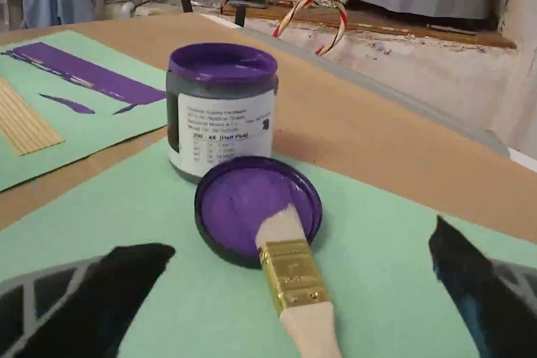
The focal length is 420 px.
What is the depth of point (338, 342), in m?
0.186
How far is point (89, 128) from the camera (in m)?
0.322
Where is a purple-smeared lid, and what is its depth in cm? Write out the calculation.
Location: (243, 190)
Opposite edges: (200, 232), (311, 182)
Size in the image = √((311 - 200)² + (232 - 182)²) = 122 px
Actual size ≈ 7.4 cm
Distance = focal length × actual size / size in the image = 420 × 7.4 / 122 = 25.5 cm
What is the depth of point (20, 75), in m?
0.393
